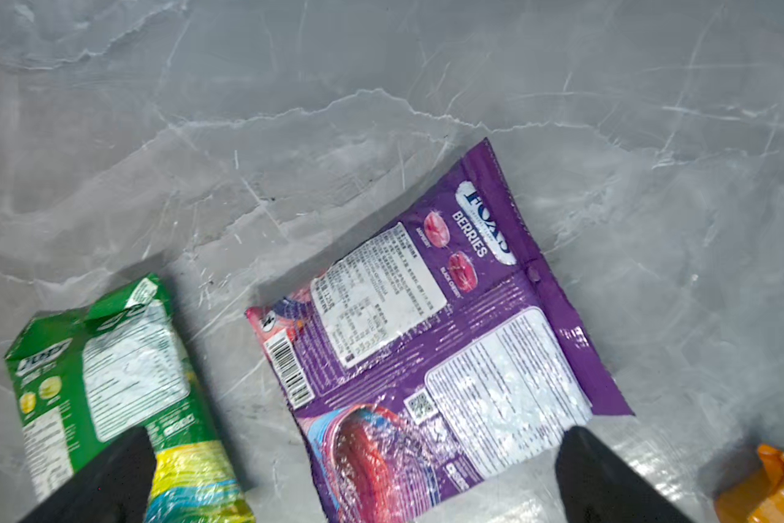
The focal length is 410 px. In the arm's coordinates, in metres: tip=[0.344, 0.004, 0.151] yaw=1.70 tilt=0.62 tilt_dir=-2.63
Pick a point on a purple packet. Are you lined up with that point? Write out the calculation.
Purple packet: at (434, 346)
Going straight down, the gripper lands at: (407, 347)
Offset right in the image ~ 0.013 m
Offset up in the image ~ 0.001 m
Image right, in the arm's axes = (cos(yaw), sin(yaw)) = (cos(1.70), sin(1.70)) = (-0.129, 0.992)
Image up, in the arm's axes = (-sin(yaw), cos(yaw)) = (-0.992, -0.129)
Move = offset right * image right + offset up * image up = 0.013 * (-0.129, 0.992) + 0.001 * (-0.992, -0.129) = (-0.003, 0.013) m
Goal = tip + move = (0.344, 0.004) + (-0.003, 0.013) = (0.341, 0.017) m
Length of the move = sqrt((-0.003)**2 + 0.013**2) = 0.013 m
Lined up (within 0.02 m)? 0.013 < 0.02, so yes
